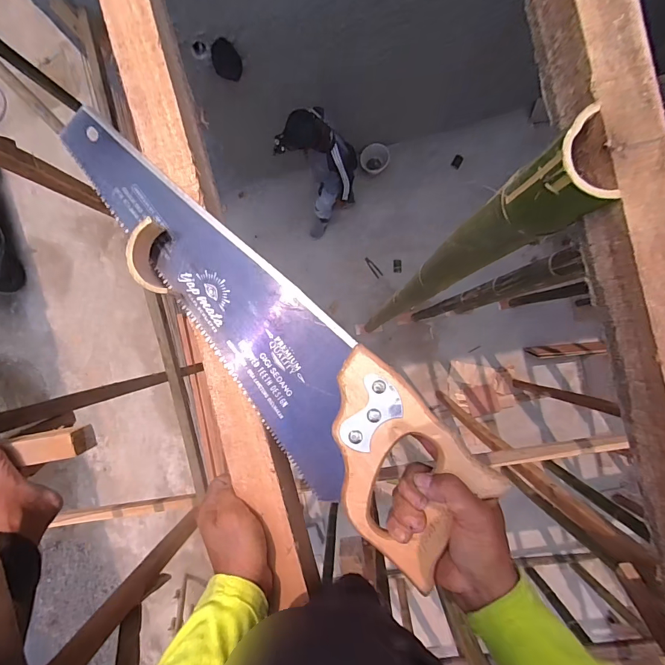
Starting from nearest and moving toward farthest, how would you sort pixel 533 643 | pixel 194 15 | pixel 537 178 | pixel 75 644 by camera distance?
pixel 533 643, pixel 537 178, pixel 75 644, pixel 194 15

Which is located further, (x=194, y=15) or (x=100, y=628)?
(x=194, y=15)

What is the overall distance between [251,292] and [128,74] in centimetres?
24.5

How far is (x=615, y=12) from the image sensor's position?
37.0cm

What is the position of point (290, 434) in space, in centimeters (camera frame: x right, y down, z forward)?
(-4.1, 9.8, 35.5)

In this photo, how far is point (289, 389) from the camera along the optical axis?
0.360 metres

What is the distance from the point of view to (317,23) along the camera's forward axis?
239.9 centimetres

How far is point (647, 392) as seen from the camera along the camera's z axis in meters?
0.382

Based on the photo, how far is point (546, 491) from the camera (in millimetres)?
1586

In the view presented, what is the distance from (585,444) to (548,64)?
1.859 m

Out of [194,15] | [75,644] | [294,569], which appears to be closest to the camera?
[294,569]

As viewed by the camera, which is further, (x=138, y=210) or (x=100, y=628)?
(x=100, y=628)

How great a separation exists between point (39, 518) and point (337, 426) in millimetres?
683

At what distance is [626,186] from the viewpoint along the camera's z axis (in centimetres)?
36.1

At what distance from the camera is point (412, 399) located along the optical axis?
13.18 inches

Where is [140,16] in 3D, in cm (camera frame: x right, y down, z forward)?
(-18.8, -29.9, 39.3)

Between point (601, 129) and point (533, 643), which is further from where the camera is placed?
point (601, 129)

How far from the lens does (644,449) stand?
1.321ft

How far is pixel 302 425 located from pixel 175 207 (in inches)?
9.53

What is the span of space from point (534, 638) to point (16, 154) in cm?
162.0

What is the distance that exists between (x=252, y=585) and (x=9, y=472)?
61.2 cm

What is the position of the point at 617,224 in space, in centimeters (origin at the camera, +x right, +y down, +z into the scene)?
(24.3, -8.9, 37.4)

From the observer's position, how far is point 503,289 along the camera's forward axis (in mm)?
1809
